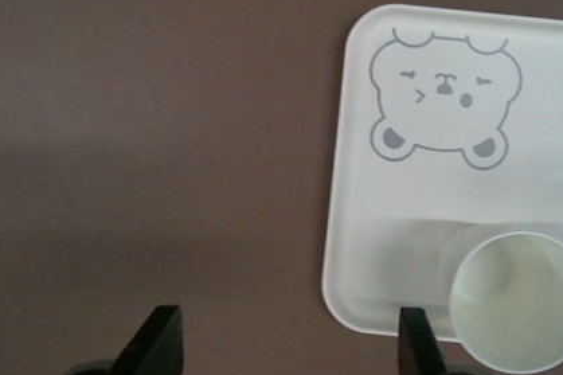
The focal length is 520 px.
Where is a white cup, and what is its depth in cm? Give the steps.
Location: (522, 290)
Edge pixels: (517, 226), (517, 372)
Span in pixels = 372 - 226 = 146 px
Real span ~ 9.2 cm
Distance = focal length * real span / span in pixels = 520 * 9.2 / 146 = 32.8 cm
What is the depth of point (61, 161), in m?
0.36
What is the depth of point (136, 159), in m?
0.36
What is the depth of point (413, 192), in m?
0.36
